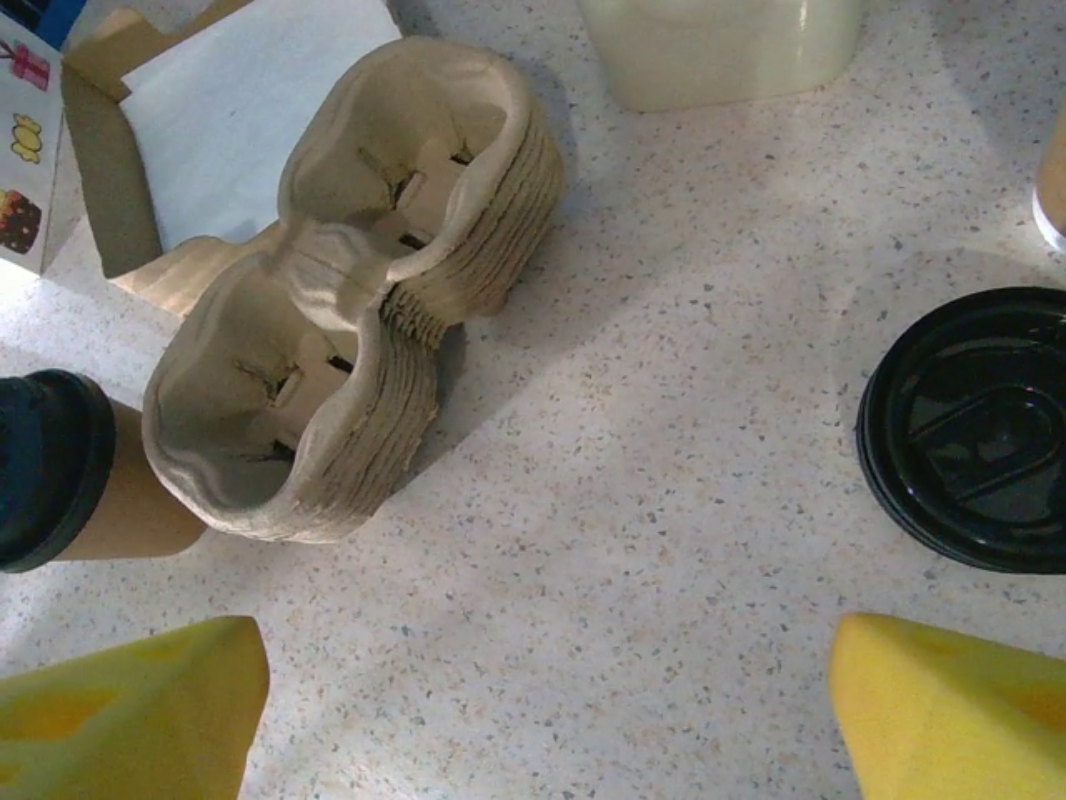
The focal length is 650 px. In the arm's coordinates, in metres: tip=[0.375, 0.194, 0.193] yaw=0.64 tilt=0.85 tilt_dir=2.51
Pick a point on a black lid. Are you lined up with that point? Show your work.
Black lid: pixel (57, 420)
Going straight down, the gripper lands at: (694, 641)
Offset right in the picture ≈ -0.236 m
Offset up in the picture ≈ 0.086 m
Picture right, in the arm's axes = (cos(yaw), sin(yaw)) = (cos(0.64), sin(0.64)) = (0.802, 0.597)
Picture up, in the arm's axes = (-sin(yaw), cos(yaw)) = (-0.597, 0.802)
Move = offset right × picture right + offset up × picture up = -0.236 × (0.802, 0.597) + 0.086 × (-0.597, 0.802) = (-0.241, -0.072) m
Target = tip + move = (0.375, 0.194) + (-0.241, -0.072) = (0.134, 0.122) m
Length of the move = √((-0.241)² + (-0.072)²) = 0.252 m
Lined up (within 0.02 m)? 0.252 ≥ 0.02, so no
